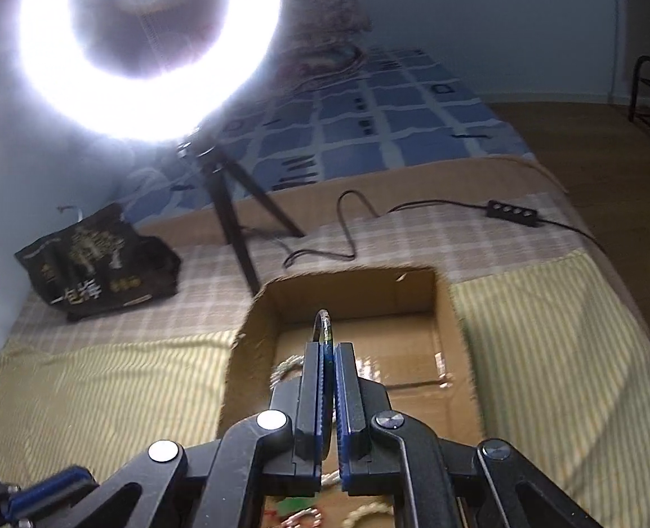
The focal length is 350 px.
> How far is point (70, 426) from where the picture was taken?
about 31.0 cm
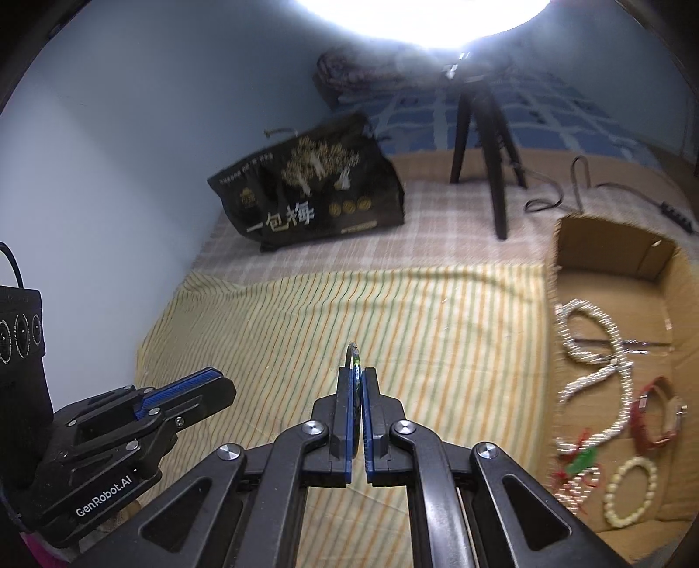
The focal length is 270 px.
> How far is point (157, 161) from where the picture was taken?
about 37.4 cm
